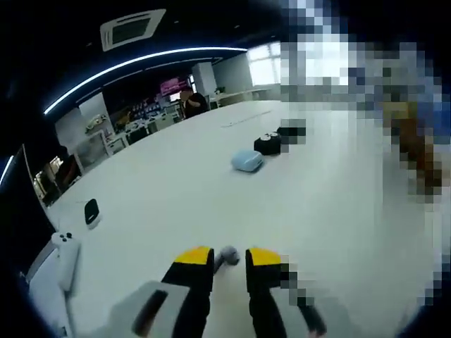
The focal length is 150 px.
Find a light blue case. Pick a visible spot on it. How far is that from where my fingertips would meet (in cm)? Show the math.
Where the fingertips would meet: pixel (225, 235), depth ~ 12.4 cm
Light blue case: pixel (248, 161), depth ~ 24.0 cm
Ahead = object depth - fingertip depth = 24.0 - 12.4 = 11.6 cm
Right of the fingertips ~ 3.5 cm
Down from the fingertips ~ -7.8 cm
Distance = sqrt(ahead**2 + right**2 + down**2) = sqrt(11.6**2 + 3.5**2 + (-7.8)**2) = 14.4 cm
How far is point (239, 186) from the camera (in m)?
0.221
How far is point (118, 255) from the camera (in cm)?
14.2
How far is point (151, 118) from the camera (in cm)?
274.4
